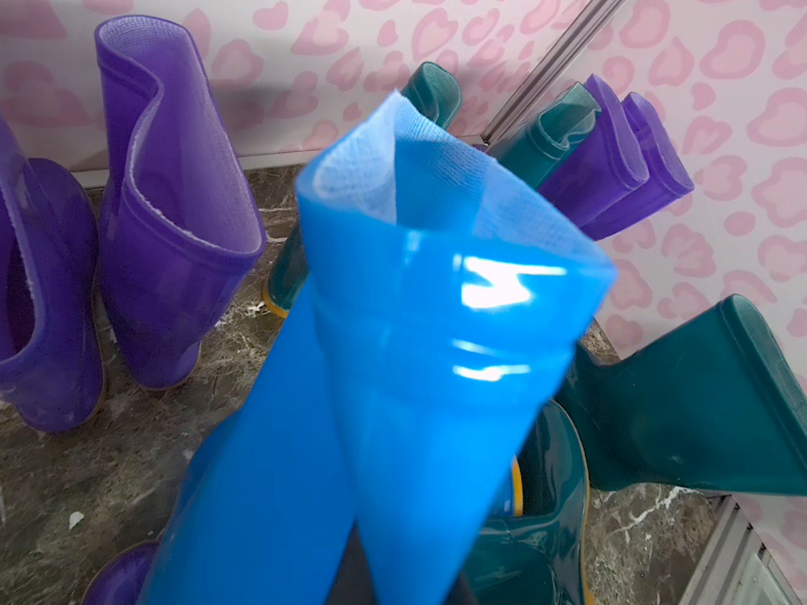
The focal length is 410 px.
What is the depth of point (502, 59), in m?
0.690
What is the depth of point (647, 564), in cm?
8.1
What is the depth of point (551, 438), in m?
0.456
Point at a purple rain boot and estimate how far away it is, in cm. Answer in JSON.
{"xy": [184, 239], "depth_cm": 18.3}
